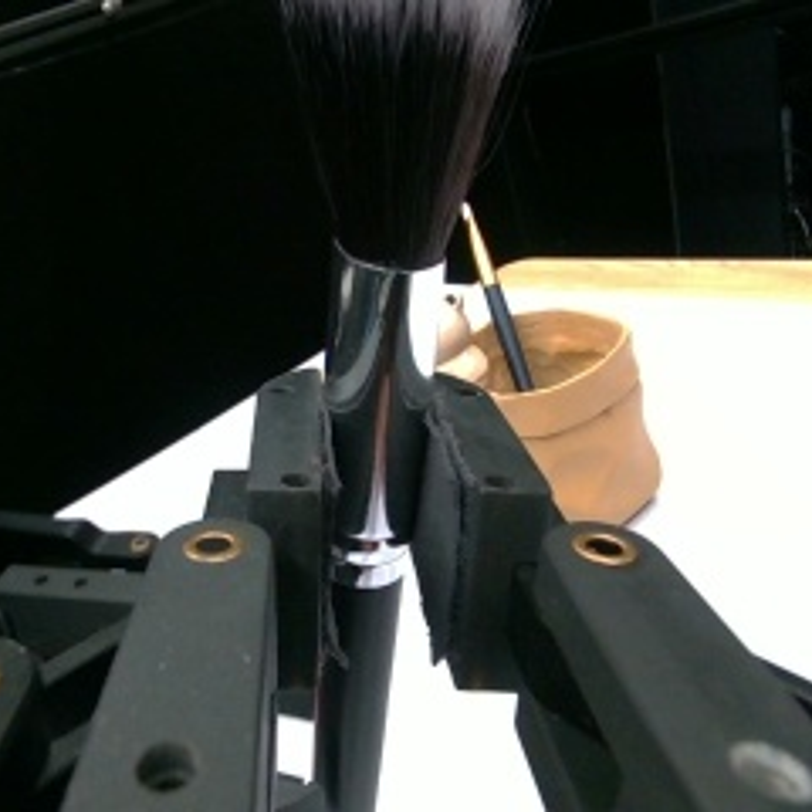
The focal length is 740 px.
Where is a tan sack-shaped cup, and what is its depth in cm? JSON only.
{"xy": [576, 417], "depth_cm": 26.2}
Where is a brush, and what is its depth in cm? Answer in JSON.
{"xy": [427, 109], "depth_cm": 6.4}
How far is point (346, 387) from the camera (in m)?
0.081
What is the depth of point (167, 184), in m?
1.042
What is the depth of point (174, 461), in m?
0.507
